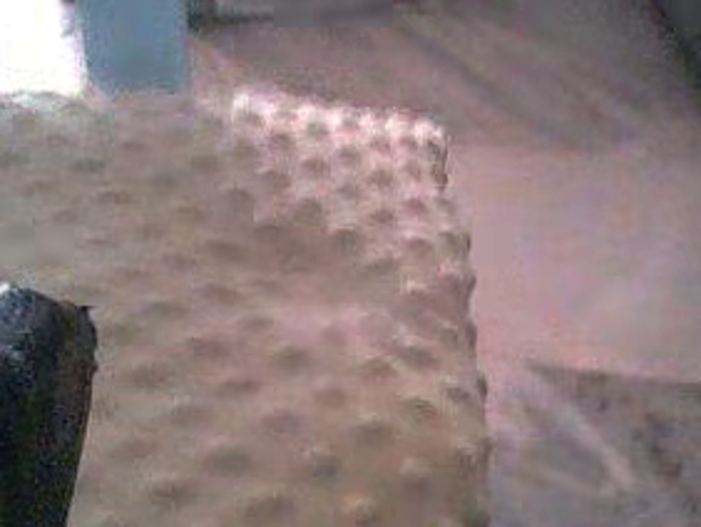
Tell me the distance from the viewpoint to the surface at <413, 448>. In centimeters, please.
30.2 centimeters.
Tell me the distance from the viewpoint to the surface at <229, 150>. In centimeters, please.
40.5 centimeters.
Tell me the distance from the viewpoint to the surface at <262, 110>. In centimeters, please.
43.6 centimeters.
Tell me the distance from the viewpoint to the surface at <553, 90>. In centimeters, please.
118.8 centimeters.
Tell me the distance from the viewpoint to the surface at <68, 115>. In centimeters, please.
41.4 centimeters.
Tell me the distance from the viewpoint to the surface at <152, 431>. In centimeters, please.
29.8 centimeters.
